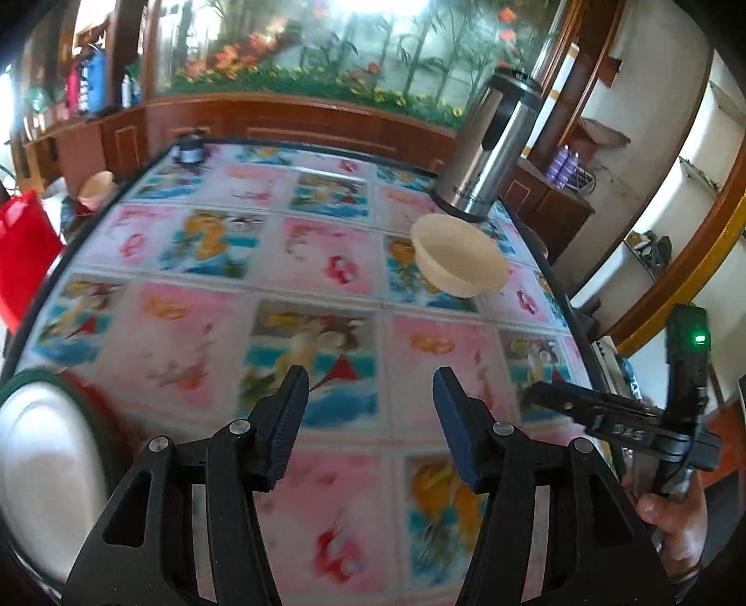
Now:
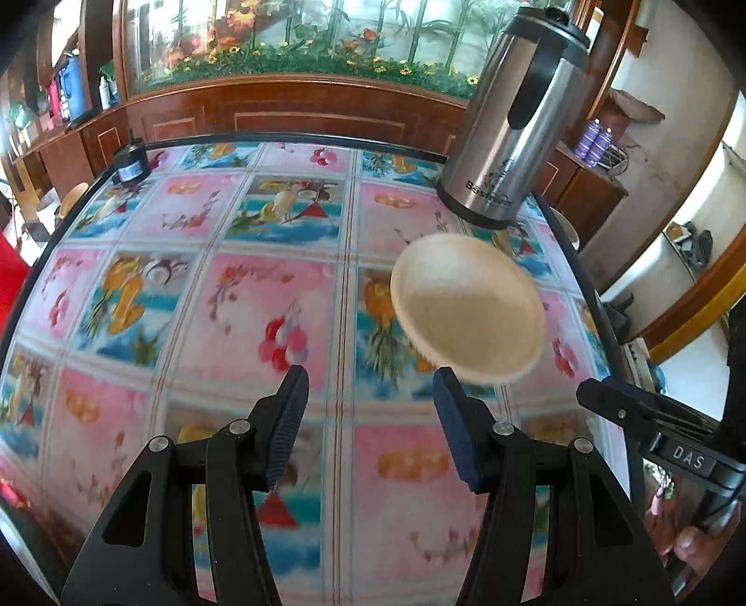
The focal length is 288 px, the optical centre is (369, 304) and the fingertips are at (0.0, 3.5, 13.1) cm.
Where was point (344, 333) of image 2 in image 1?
[381, 268]
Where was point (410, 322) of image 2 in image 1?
[428, 254]
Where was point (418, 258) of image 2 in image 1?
[427, 223]
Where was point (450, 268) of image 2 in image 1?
[448, 231]
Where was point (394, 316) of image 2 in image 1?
[412, 261]
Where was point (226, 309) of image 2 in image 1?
[297, 248]
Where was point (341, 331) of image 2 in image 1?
[379, 266]
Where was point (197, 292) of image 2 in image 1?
[273, 237]
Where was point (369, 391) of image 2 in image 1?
[400, 298]
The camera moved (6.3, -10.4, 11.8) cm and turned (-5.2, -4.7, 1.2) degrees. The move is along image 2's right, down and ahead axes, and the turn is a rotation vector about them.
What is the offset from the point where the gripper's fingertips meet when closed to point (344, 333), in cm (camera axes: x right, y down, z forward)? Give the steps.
Match in image 1: (381, 268)
Lens distortion: small
Without the rotation = (381, 268) rotated by (5.2, 4.7, -1.2) degrees = (404, 240)
Shift in y = 240 - 333 = -93 px
Pixels from centre = 240 - 304 = -64 px
Depth = (focal length * move down - pixels from centre * move ahead) / shift = (288 * (-10.4) - (-64) * 11.8) / (-93) = (-2995.2 - (-755.2)) / (-93) = -2240 / (-93) = 24.1 cm
Right of the camera = (x - centre x) * depth / focal length = (344 - 369) * 24.1 / 288 = -2.1 cm
Down from the camera = (y - centre y) * depth / focal length = (333 - 304) * 24.1 / 288 = 2.4 cm
Offset = (right, down, depth) - fingertips = (-2.1, 2.4, 24.1) - (0.0, 3.5, 13.1) = (-2.1, -1.1, 11.0) cm
Would the fingertips close on that exact spot? no
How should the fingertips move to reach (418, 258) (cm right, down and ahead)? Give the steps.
Match in image 1: (427, 223)
Lens distortion: too large to triangulate
Depth ≈ 24.0 cm
Right of the camera = (x - centre x) * depth / focal length = (418 - 369) * 24.0 / 288 = 4.1 cm
Down from the camera = (y - centre y) * depth / focal length = (258 - 304) * 24.0 / 288 = -3.8 cm
Offset = (right, down, depth) - fingertips = (4.1, -3.8, 24.0) - (0.0, 3.5, 13.1) = (4.1, -7.3, 10.9) cm
Would the fingertips close on that exact spot? no
